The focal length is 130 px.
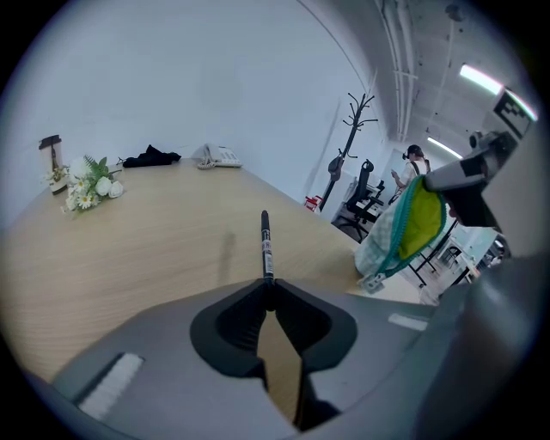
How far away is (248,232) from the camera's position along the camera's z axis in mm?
232

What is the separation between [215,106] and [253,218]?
685mm

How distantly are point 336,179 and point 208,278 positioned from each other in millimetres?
1481

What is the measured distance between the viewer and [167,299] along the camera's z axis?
0.336 feet

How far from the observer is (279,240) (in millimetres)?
236

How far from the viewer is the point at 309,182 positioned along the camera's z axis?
4.741 feet

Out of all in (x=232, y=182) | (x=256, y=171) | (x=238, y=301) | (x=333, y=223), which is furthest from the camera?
(x=333, y=223)

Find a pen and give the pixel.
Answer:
(267, 241)

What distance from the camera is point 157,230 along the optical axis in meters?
0.17

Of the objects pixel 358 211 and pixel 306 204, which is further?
pixel 358 211

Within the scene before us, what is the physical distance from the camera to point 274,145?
2.918 ft

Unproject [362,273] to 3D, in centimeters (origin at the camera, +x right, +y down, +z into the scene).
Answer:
(16.4, 10.0, 19.5)

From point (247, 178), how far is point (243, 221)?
0.31 m

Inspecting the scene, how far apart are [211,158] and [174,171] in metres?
0.17

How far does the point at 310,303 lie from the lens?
6.4cm

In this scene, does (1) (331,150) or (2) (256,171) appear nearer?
(2) (256,171)

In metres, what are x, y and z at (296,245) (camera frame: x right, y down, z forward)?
(0.046, 0.050, 0.234)

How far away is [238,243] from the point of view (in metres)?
0.20
